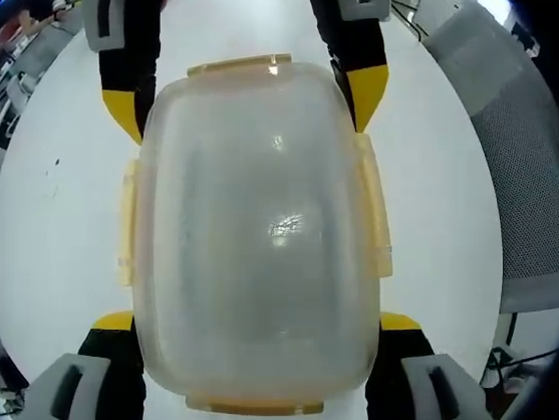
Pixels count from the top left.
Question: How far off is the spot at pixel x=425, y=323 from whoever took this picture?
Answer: 13.2 cm.

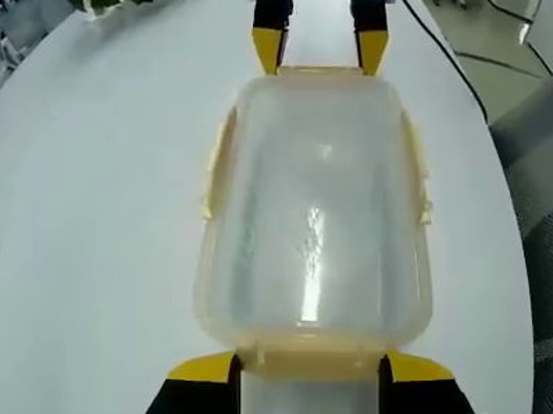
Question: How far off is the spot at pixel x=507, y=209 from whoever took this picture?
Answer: 20.0 cm.

